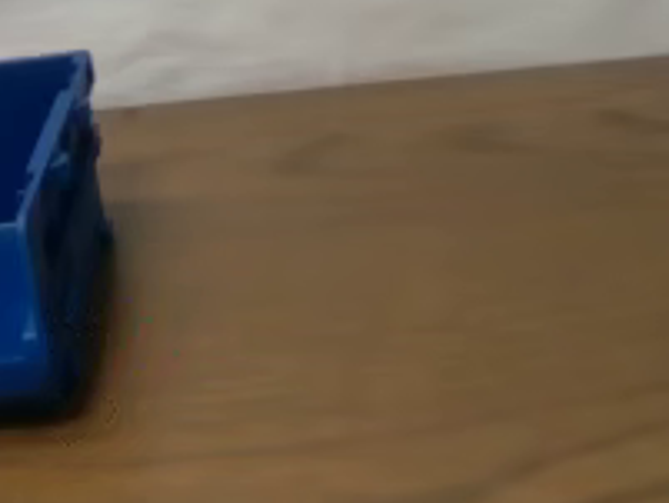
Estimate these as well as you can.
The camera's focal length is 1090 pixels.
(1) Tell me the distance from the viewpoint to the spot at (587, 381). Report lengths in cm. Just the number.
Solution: 38.7
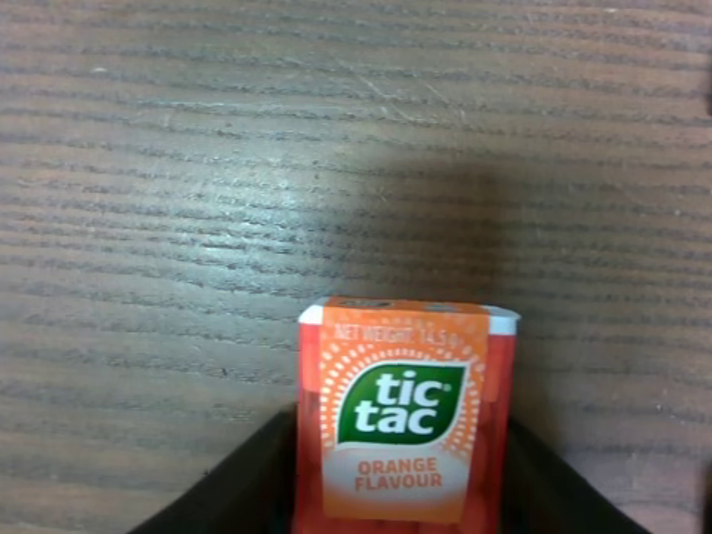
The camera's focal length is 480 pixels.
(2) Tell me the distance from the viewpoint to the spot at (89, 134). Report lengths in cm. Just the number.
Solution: 9.8
